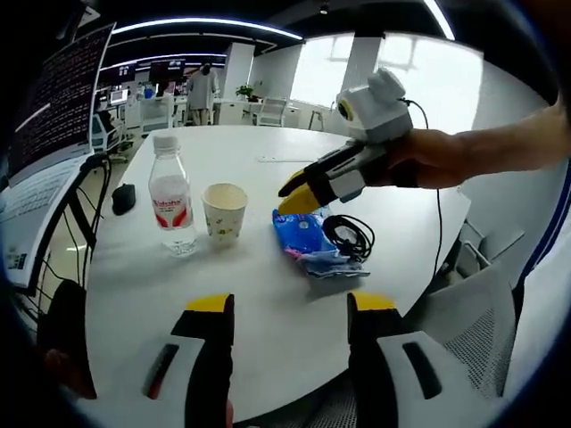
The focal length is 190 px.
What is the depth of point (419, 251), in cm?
37.5
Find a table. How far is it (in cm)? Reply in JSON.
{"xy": [268, 294], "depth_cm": 23.4}
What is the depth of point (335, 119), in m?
3.171
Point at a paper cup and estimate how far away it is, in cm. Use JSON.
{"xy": [224, 211], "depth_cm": 23.5}
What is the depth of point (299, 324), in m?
0.207
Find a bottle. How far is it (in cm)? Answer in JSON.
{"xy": [171, 193], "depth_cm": 18.0}
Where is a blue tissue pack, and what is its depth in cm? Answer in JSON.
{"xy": [302, 234], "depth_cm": 31.3}
